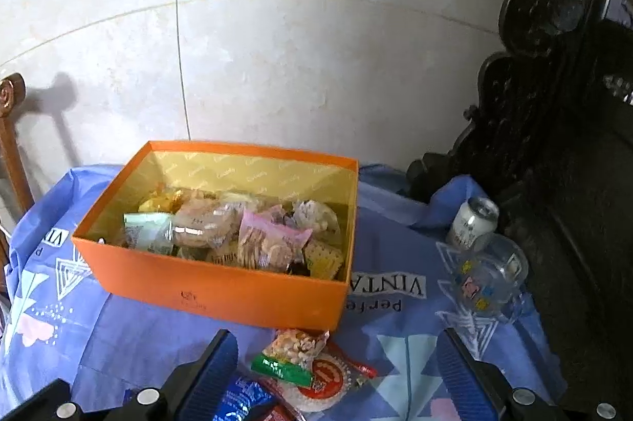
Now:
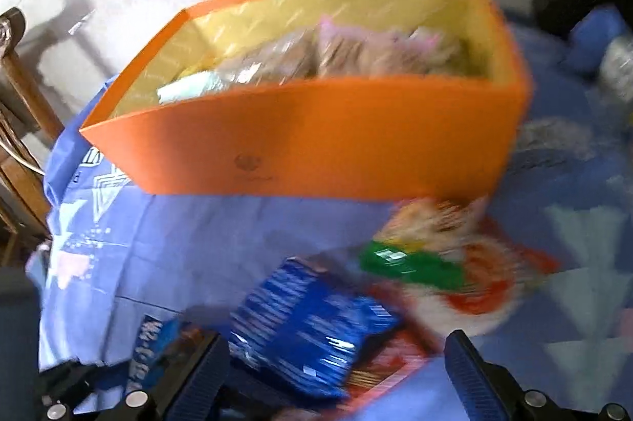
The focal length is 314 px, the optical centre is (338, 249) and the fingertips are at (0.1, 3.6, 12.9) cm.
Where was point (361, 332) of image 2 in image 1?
[254, 403]
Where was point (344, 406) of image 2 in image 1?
out of view
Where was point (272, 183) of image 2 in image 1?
[201, 308]
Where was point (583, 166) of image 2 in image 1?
[414, 304]
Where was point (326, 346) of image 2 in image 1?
[234, 408]
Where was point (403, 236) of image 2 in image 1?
[279, 352]
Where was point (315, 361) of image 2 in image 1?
[227, 415]
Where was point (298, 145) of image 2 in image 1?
[220, 293]
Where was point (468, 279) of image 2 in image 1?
[316, 379]
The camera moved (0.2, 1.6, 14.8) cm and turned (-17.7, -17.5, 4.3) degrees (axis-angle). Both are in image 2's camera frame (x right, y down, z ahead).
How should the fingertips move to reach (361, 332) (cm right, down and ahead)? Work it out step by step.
Same point in image 1: (254, 403)
Lens distortion: too large to triangulate
Depth by eye ≈ 16.5 cm
Right of the camera = (x - centre x) × depth / focal length = (361 - 338) × 16.5 / 314 = 1.2 cm
Down from the camera = (y - centre y) × depth / focal length = (332 - 249) × 16.5 / 314 = 4.4 cm
Offset = (right, down, depth) - fingertips = (1.2, 4.4, 16.5) - (0.1, 3.6, 12.9) = (1.1, 0.8, 3.6) cm
Between the fingers? no
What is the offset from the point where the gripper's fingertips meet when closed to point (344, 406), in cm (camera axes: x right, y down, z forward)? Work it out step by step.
Same point in image 1: out of view, so can't triangulate
Depth by eye ≈ 17.4 cm
Right of the camera ≈ 0.4 cm
Down from the camera ≈ 9.5 cm
Offset = (right, down, depth) - fingertips = (0.4, 9.5, 17.4) - (0.1, 3.6, 12.9) = (0.3, 5.9, 4.5) cm
Between the fingers? no
